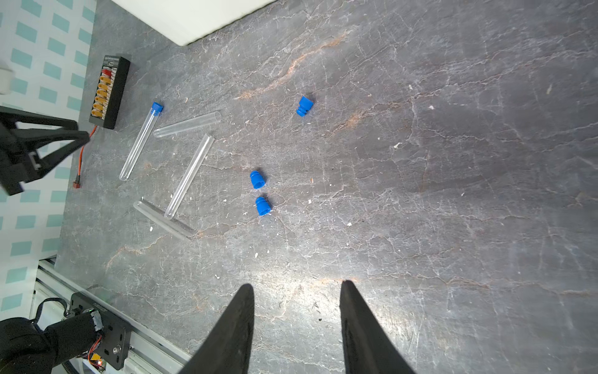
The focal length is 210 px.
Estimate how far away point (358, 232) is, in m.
0.233
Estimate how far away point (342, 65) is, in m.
0.258
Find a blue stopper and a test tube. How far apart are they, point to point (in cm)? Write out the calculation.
Blue stopper: pixel (306, 103), depth: about 26.1 cm
Test tube: pixel (156, 108), depth: about 38.6 cm
Difference in the image plane: about 27.1 cm
Depth difference = 38.6 - 26.1 = 12.5 cm
Distance = sqrt(difference in the image plane^2 + depth difference^2) = sqrt(27.1^2 + 12.5^2) = 29.8 cm
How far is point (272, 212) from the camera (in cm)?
27.9
